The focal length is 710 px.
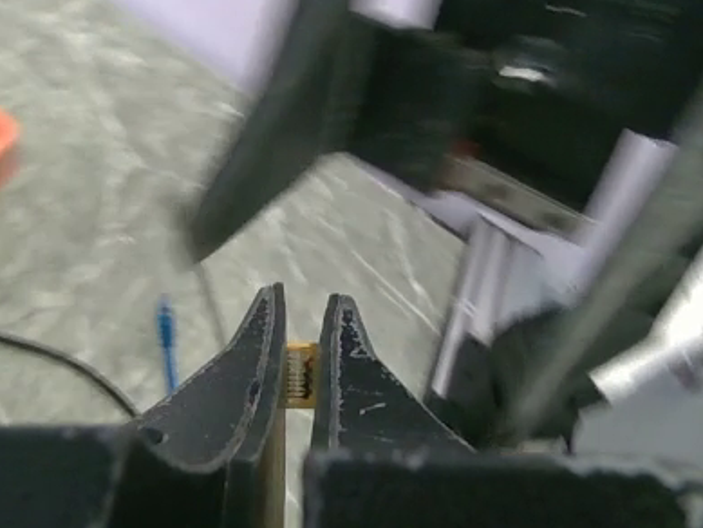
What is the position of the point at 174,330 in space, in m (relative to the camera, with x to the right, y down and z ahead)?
(-0.134, 0.050, 0.537)

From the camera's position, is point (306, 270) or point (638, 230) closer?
point (638, 230)

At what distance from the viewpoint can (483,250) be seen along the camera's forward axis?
0.784 metres

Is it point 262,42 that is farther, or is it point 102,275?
point 262,42

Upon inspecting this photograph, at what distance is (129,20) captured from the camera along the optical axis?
2.397 ft

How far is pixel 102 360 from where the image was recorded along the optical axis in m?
0.493

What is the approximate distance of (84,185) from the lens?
57.5 centimetres

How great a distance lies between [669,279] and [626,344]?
18 millimetres

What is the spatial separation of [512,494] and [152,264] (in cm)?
55.5

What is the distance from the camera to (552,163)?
218mm

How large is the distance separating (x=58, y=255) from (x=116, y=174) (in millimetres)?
104

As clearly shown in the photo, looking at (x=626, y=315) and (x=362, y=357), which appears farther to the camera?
(x=626, y=315)

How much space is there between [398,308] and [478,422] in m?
0.137

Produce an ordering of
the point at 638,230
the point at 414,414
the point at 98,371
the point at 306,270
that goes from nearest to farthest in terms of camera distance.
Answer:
the point at 414,414 < the point at 638,230 < the point at 98,371 < the point at 306,270

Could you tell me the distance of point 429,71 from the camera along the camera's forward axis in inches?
8.19

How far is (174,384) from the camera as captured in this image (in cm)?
50.8

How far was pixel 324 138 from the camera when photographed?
0.711ft

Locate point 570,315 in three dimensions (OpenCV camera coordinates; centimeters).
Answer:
(4.8, 1.1, 15.6)

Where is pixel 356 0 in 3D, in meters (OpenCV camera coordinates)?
(0.001, -0.071, 0.187)

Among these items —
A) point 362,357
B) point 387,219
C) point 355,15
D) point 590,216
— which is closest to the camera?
point 362,357

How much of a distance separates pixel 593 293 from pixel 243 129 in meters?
0.095

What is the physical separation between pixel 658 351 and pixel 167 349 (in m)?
0.343

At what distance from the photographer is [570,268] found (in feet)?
2.744
